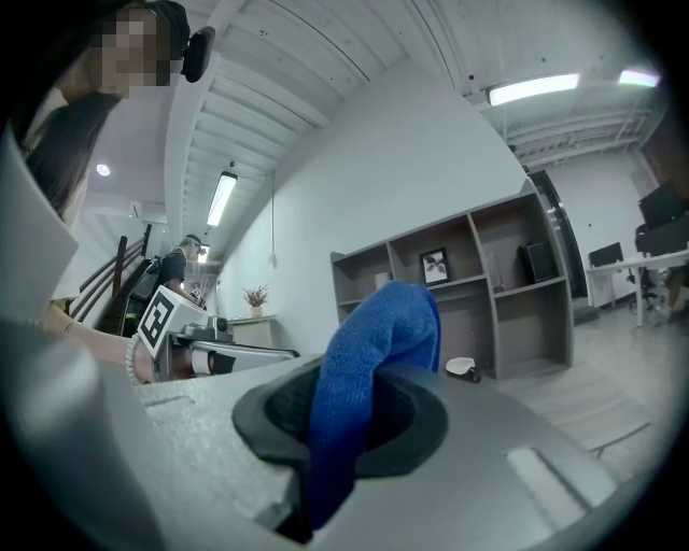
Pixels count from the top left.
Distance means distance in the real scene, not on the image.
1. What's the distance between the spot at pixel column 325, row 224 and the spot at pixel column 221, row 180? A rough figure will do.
147 cm
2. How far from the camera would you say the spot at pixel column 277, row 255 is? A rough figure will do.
160 cm
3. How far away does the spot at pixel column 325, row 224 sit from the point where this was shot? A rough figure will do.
115 cm
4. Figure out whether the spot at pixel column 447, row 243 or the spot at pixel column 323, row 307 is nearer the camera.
The spot at pixel column 447, row 243
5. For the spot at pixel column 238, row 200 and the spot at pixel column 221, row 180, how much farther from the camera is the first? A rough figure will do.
85 cm
